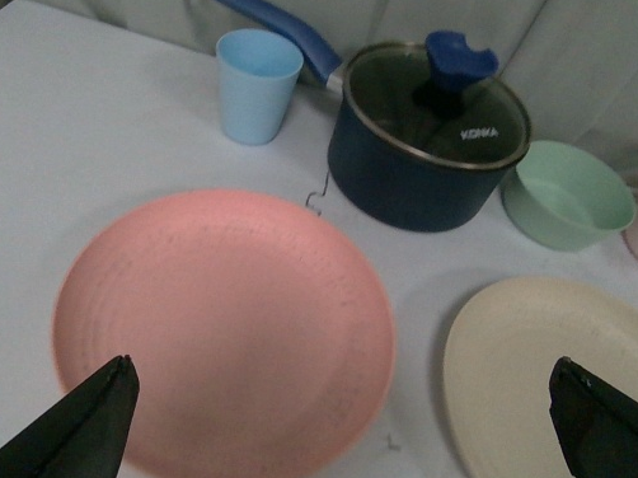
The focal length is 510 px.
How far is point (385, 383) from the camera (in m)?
0.321
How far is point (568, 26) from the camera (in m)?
0.430
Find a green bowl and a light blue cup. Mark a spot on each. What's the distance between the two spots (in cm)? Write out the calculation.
Green bowl: pixel (564, 198), depth: about 52.3 cm
Light blue cup: pixel (259, 62), depth: about 47.4 cm
Gap in the image plane: about 33.7 cm
Depth gap = 52.3 - 47.4 = 4.9 cm
Straight-line distance = sqrt(gap in the image plane^2 + depth gap^2) = sqrt(33.7^2 + 4.9^2) = 34.1 cm
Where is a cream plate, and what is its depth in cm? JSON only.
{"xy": [525, 322], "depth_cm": 40.8}
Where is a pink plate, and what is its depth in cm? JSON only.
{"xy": [249, 313], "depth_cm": 37.1}
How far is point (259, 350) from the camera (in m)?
0.353
